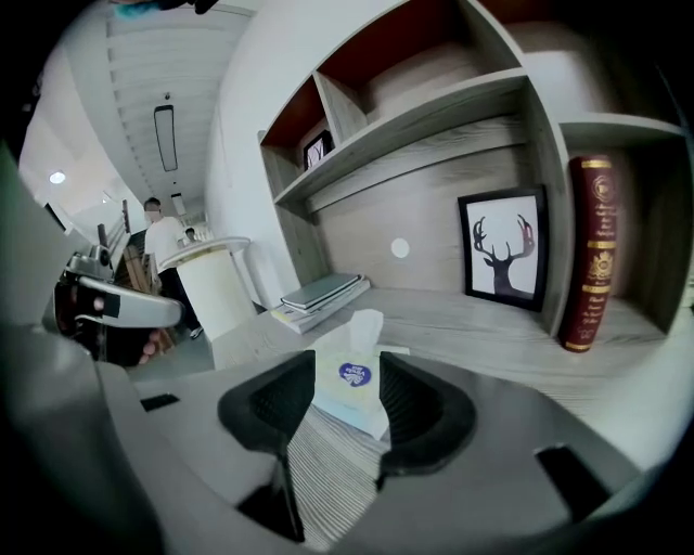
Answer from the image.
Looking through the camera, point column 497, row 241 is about 222 millimeters away.
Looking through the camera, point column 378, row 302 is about 391 millimeters away.
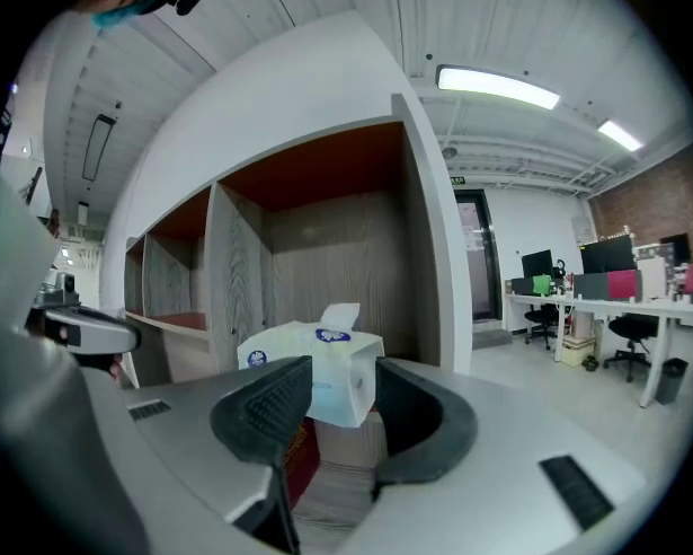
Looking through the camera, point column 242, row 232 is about 234 millimeters away.
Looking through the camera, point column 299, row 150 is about 159 millimeters away.
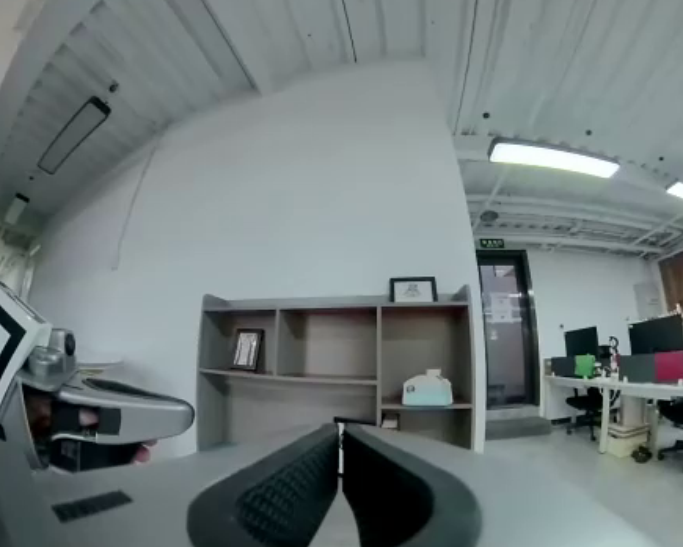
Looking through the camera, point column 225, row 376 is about 804 millimeters away.
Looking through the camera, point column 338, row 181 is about 985 millimeters away.
